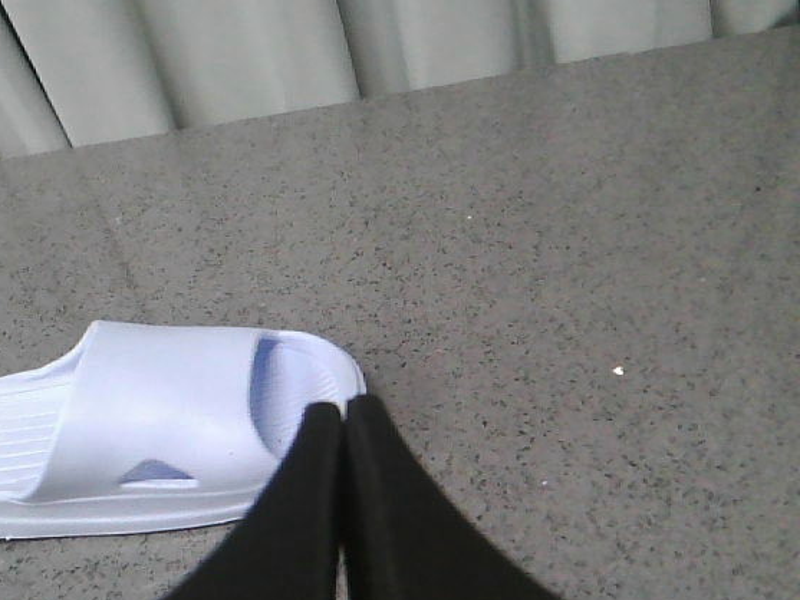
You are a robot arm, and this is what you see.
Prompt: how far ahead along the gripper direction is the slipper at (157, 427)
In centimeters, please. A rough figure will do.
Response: The slipper at (157, 427): 15 centimeters.

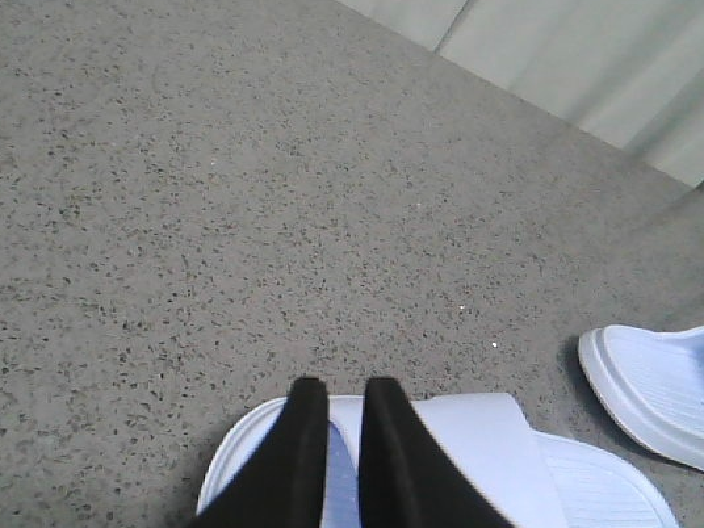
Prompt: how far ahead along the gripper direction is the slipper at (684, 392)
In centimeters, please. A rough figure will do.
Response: The slipper at (684, 392): 26 centimeters.

